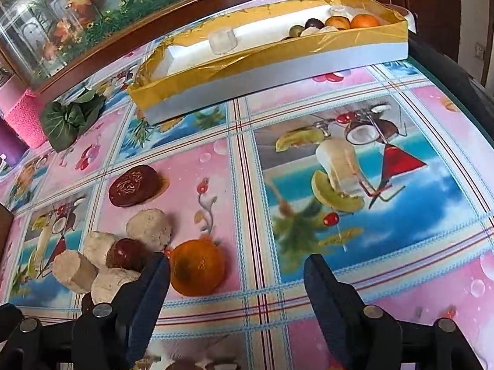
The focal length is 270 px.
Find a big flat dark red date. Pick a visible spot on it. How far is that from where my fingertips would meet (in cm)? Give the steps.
Where the fingertips would meet: at (237, 261), depth ~ 12.9 cm
Big flat dark red date: at (132, 185), depth ~ 19.6 cm
Ahead = object depth - fingertip depth = 19.6 - 12.9 = 6.7 cm
Right of the fingertips ~ -8.0 cm
Down from the fingertips ~ -3.8 cm
Distance = sqrt(ahead**2 + right**2 + down**2) = sqrt(6.7**2 + (-8.0)**2 + (-3.8)**2) = 11.1 cm
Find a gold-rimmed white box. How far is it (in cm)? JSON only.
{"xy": [270, 61], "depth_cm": 22.0}
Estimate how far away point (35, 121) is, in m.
0.389
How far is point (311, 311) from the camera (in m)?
0.120
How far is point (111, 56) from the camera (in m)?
1.077
